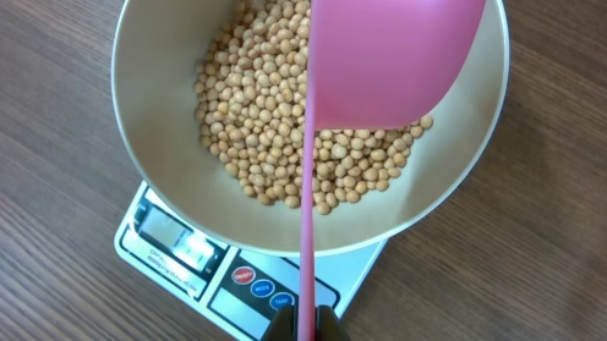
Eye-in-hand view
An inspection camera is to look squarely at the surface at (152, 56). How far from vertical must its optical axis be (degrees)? 77 degrees
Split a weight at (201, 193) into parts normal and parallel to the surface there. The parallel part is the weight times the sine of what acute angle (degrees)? 76 degrees
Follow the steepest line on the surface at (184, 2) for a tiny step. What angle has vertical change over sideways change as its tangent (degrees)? 74 degrees
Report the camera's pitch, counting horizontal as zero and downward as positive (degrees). 80 degrees
